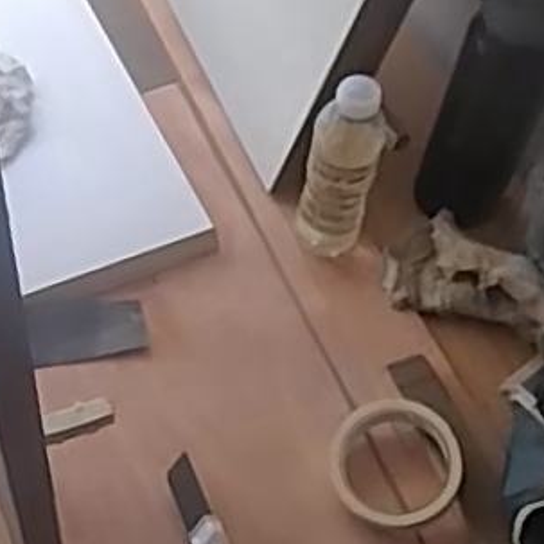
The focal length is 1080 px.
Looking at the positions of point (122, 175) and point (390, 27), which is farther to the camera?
point (122, 175)

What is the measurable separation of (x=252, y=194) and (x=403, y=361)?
206 mm

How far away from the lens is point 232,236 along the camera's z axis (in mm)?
938

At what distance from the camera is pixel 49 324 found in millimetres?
869

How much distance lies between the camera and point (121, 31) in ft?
3.513

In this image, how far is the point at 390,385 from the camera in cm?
87.3

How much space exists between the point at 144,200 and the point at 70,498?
11.04 inches

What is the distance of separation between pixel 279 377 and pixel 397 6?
1.003ft

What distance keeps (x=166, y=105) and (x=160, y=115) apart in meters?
0.016

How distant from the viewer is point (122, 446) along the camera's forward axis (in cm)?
83.2

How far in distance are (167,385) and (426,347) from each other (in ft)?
0.699

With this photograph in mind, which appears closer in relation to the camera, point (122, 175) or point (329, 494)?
point (329, 494)

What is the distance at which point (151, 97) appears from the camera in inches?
40.04

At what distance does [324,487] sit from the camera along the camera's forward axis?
32.59 inches

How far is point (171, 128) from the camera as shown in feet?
3.259

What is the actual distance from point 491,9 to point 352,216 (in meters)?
0.195

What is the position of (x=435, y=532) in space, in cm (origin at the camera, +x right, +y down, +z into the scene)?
(12.0, 19.3, 81.3)

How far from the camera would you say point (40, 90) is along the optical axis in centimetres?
99.1

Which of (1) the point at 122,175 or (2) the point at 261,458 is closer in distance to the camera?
(2) the point at 261,458

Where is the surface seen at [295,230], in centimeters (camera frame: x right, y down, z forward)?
(2.0, -3.6, 95.8)

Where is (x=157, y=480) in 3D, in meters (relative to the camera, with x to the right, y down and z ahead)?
(-0.086, 0.155, 0.796)
